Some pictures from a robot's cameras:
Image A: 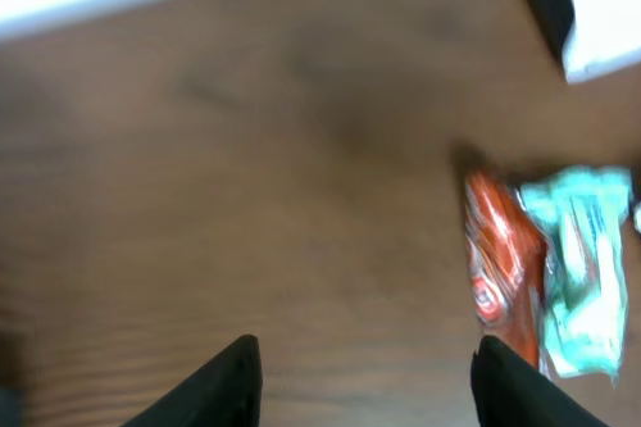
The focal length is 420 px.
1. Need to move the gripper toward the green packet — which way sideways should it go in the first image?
right
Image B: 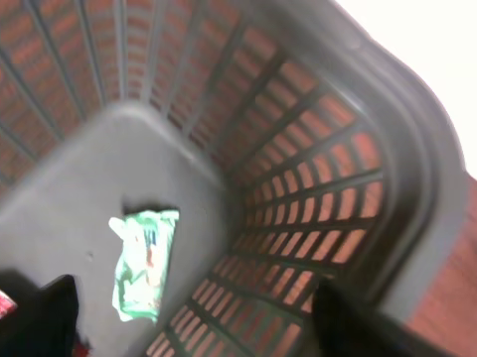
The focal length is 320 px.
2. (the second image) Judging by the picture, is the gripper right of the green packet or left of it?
right
